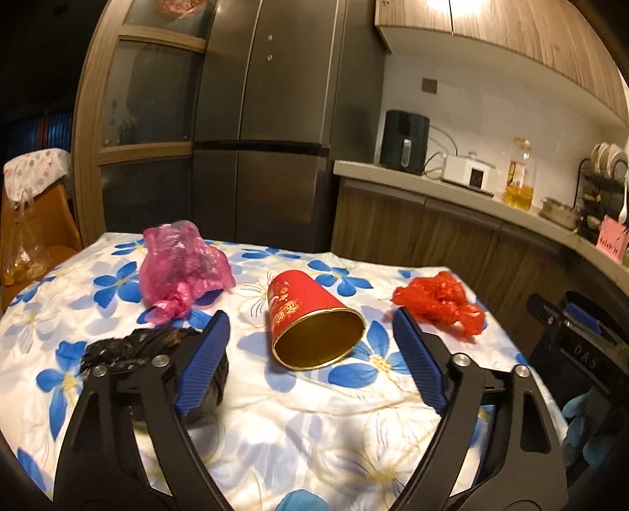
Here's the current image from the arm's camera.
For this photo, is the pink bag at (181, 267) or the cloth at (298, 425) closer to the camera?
The cloth
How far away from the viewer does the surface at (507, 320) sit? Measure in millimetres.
676 mm
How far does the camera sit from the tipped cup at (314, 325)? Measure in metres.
0.224 m
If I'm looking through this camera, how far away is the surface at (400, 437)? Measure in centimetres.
12.8 cm
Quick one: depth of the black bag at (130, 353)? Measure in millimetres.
114 mm
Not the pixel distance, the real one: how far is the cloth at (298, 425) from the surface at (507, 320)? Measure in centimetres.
96.1 cm
